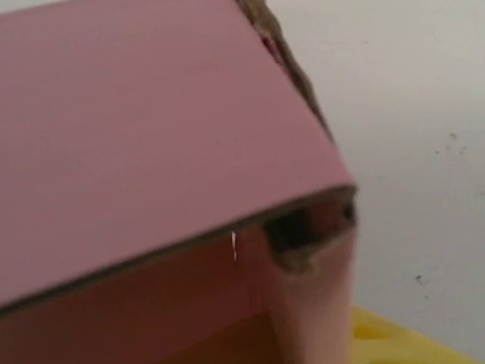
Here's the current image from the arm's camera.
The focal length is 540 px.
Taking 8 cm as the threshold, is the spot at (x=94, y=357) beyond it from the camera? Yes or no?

Yes

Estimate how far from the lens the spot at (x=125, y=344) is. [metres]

0.188 m

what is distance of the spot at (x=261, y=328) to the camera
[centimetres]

8.7 cm

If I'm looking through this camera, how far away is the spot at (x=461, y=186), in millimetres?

234 mm

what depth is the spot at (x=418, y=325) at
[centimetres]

20.8 cm

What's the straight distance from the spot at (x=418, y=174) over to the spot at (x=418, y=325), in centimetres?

6.5 cm

